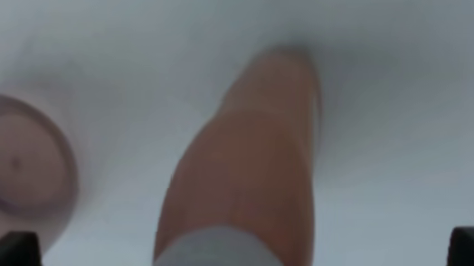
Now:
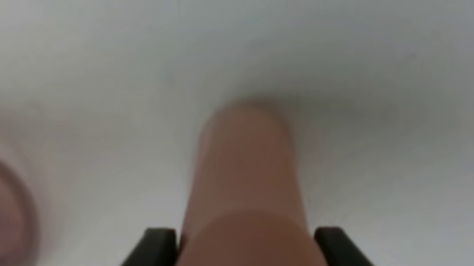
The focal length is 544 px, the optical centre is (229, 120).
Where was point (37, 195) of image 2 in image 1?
[76, 147]
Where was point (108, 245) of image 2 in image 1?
[138, 193]
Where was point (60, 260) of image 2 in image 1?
[95, 206]
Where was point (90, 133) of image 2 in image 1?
[124, 90]
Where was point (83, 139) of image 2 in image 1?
[118, 96]
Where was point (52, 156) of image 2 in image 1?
[90, 112]
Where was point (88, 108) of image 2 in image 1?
[122, 67]
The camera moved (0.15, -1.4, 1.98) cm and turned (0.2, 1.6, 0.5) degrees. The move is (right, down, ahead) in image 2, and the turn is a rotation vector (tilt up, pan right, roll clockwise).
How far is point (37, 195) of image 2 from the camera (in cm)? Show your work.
Same point in image 1: (76, 147)
Lens distortion: small
Corrected for the turn = (76, 147) rotated by (-0.2, -1.6, -0.5) degrees = (60, 151)
Parallax in y = 151 - 195 = -44 px
Pixels from centre = 151 - 120 = 31 px
Depth = (focal length × move down - pixels from centre × move ahead) / parallax = (544 × (-1.4) - 31 × 1.98) / (-44) = (-761.6 - 61.38) / (-44) = -822.98 / (-44) = 18.7 cm
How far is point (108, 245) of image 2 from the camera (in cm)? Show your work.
Same point in image 1: (138, 193)
Lens distortion: small
Corrected for the turn = (138, 193) rotated by (-0.2, -1.6, -0.5) degrees = (123, 196)
Parallax in y = 196 - 245 = -49 px
Pixels from centre = 196 - 120 = 76 px
Depth = (focal length × move down - pixels from centre × move ahead) / parallax = (544 × (-1.4) - 76 × 1.98) / (-49) = (-761.6 - 150.48) / (-49) = -912.08 / (-49) = 18.6 cm
